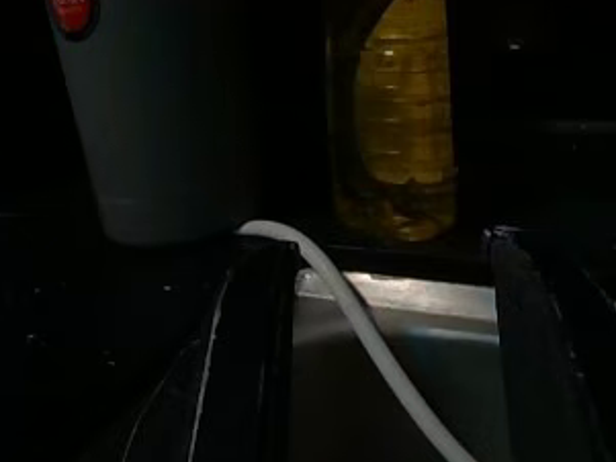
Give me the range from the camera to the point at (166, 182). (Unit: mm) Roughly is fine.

~502 millimeters

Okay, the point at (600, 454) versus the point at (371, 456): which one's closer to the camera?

The point at (600, 454)

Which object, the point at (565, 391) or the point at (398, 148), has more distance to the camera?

The point at (398, 148)

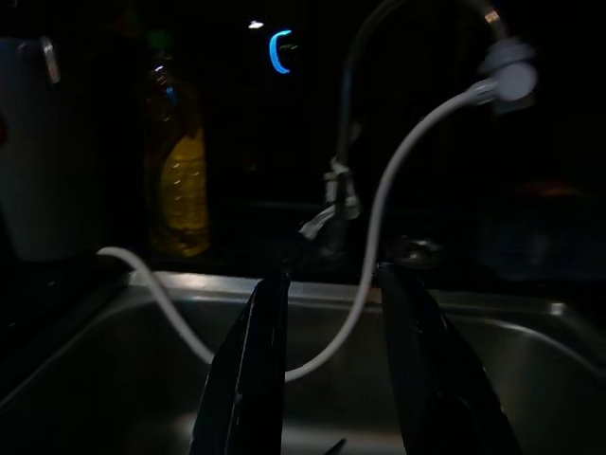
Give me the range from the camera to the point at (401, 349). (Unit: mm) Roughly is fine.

~81 millimeters

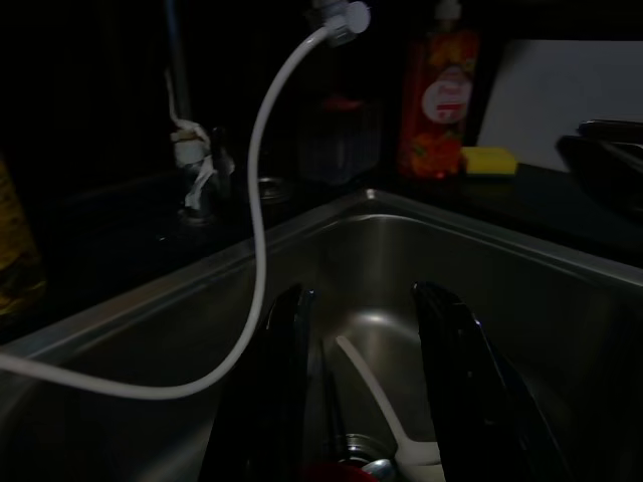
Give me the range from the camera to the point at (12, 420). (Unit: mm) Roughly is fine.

~290 millimeters

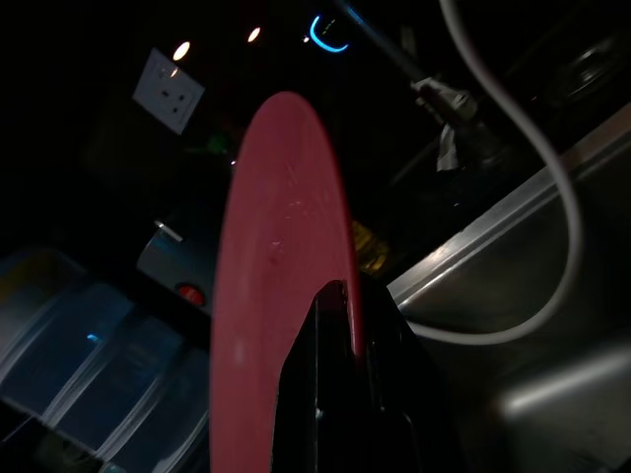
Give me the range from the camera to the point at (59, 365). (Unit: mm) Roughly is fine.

~572 millimeters

